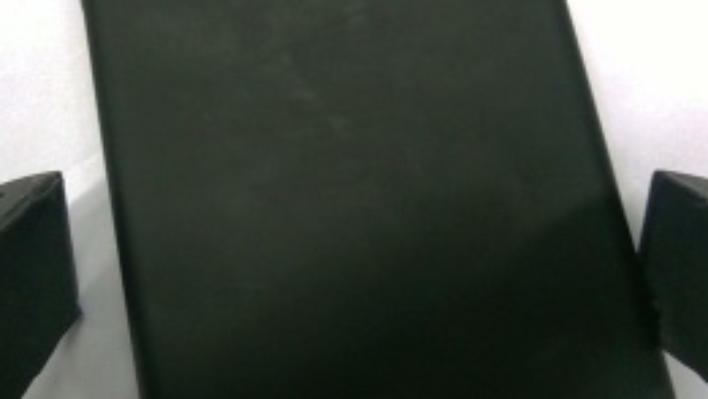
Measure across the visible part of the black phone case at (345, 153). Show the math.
Actual size ≈ 7.9 cm
Edges: (112, 188), (595, 116)
Size in pixels = √((595 - 112)² + (188 - 116)²) = 488 px
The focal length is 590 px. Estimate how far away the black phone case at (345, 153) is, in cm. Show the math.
Depth = focal length · actual size / size in pixels = 590 · 7.9 / 488 = 9.6 cm
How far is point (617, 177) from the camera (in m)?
0.102
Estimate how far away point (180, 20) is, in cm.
9.8
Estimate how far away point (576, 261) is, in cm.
9.2
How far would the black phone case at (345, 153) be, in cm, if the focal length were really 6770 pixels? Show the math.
Depth = focal length · actual size / size in pixels = 6770 · 7.9 / 488 = 109.6 cm
